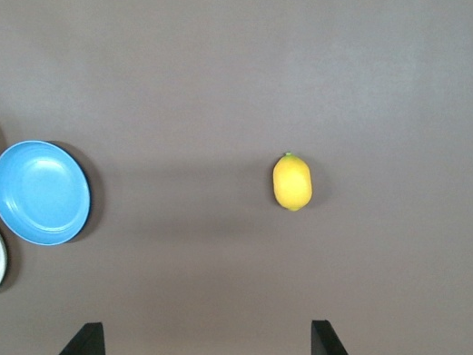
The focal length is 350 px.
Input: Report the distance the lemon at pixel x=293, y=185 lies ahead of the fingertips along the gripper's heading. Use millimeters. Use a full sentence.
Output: Along the gripper's pointing direction, the lemon at pixel x=293, y=185 lies ahead of the fingertips by 373 mm.
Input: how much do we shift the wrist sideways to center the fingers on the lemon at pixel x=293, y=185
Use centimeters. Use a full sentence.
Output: The lateral shift required before the jaws line up with the lemon at pixel x=293, y=185 is 10.7 cm to the right.
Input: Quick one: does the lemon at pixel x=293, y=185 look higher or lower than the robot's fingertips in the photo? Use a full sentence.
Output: The lemon at pixel x=293, y=185 is higher in the photo.
